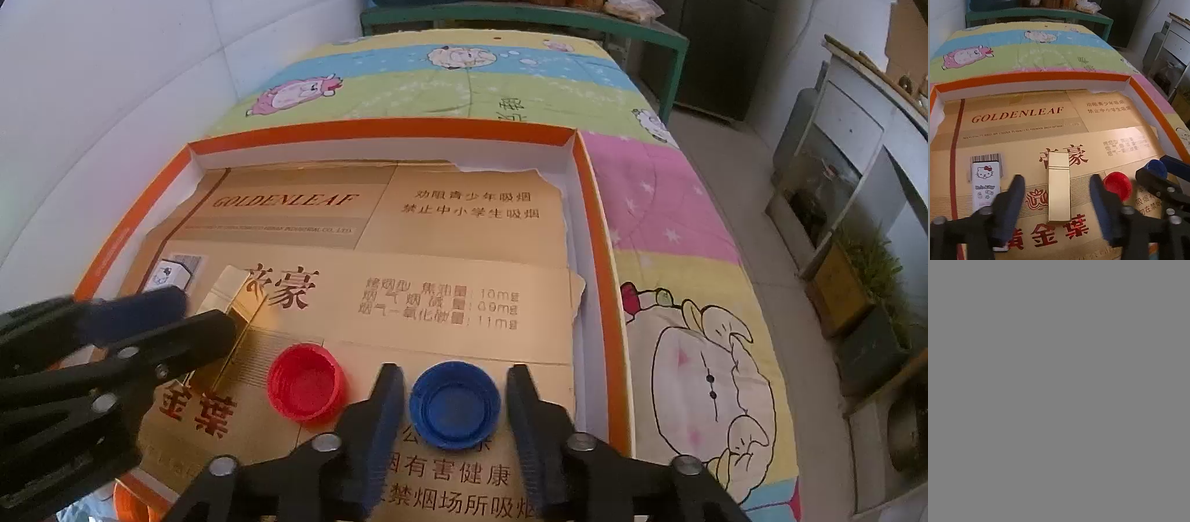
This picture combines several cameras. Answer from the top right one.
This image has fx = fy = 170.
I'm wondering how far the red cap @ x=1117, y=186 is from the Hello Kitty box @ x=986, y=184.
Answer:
12.0 cm.
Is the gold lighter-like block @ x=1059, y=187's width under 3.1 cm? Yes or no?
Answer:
Yes.
